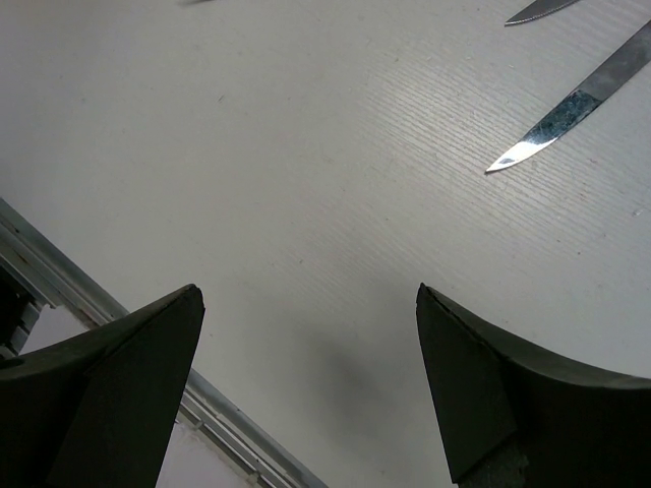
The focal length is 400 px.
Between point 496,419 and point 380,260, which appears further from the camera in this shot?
point 380,260

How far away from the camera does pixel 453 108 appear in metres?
0.265

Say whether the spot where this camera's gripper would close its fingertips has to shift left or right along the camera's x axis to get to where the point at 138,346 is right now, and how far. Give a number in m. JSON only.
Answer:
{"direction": "left", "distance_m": 0.040}

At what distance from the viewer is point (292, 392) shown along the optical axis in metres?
0.312

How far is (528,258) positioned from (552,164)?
6.2cm

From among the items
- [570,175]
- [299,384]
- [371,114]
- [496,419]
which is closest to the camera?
[496,419]

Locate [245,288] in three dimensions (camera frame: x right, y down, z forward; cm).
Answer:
(-6.4, 3.0, 31.9)

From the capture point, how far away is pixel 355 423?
29.9cm

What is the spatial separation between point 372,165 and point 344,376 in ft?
0.516

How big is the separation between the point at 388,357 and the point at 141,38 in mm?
329

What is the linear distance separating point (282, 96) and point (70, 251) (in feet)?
0.816

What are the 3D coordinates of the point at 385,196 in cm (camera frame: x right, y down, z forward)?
(4.2, -3.8, 28.2)

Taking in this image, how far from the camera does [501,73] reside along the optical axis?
25.5 cm

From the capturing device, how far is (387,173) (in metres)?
0.280

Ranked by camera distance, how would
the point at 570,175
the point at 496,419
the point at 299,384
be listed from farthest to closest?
the point at 299,384 → the point at 570,175 → the point at 496,419

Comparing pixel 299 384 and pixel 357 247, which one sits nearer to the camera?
pixel 357 247

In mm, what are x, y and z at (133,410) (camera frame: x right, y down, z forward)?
(-47, 39, 96)

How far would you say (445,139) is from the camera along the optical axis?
10.54 inches

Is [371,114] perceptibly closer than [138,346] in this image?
No

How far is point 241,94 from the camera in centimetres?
30.9

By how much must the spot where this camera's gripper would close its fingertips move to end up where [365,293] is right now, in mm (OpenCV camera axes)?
(35, 15, 141)

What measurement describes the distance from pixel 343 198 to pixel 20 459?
24.6 cm

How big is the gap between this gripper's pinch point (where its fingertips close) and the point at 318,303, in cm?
15.3

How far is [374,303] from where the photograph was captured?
0.289 metres

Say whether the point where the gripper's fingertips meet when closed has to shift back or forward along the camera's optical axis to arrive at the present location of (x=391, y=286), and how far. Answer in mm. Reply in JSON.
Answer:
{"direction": "forward", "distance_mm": 135}

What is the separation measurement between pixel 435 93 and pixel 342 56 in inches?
2.86

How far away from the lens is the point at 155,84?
332mm
